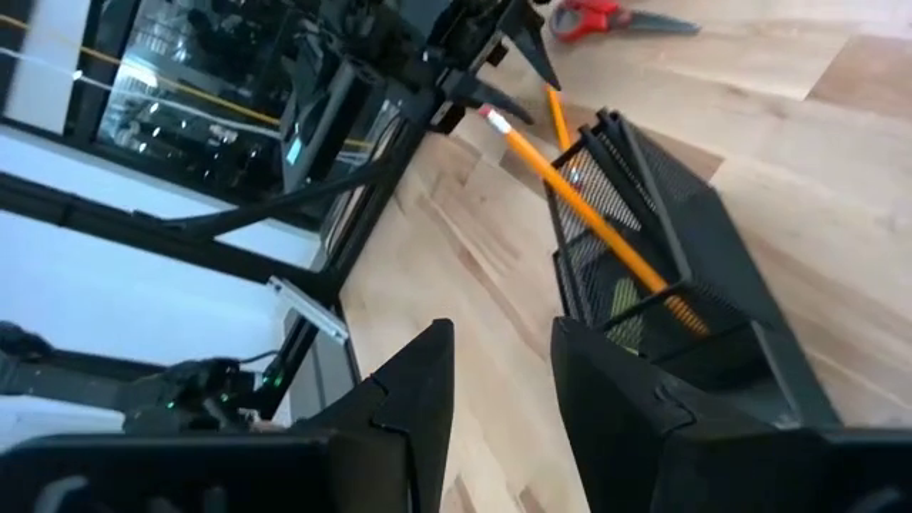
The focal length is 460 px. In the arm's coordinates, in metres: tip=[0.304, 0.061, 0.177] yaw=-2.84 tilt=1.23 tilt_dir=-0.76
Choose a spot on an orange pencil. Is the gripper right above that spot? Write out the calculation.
Orange pencil: at (603, 230)
Where the gripper would land: (842, 445)
Gap right in the picture ≈ -0.039 m
Gap up in the picture ≈ 0.104 m
Picture right, in the arm's axes = (cos(yaw), sin(yaw)) = (cos(-2.84), sin(-2.84)) = (-0.955, -0.297)
Picture up, in the arm's axes = (-sin(yaw), cos(yaw)) = (0.297, -0.955)
Move = gap right × picture right + gap up × picture up = -0.039 × (-0.955, -0.297) + 0.104 × (0.297, -0.955) = (0.068, -0.088) m
Goal = tip + move = (0.304, 0.061) + (0.068, -0.088) = (0.372, -0.027) m
Distance to move = √(0.068² + (-0.088)²) = 0.111 m
Lined up (within 0.02 m)? 0.111 ≥ 0.02, so no
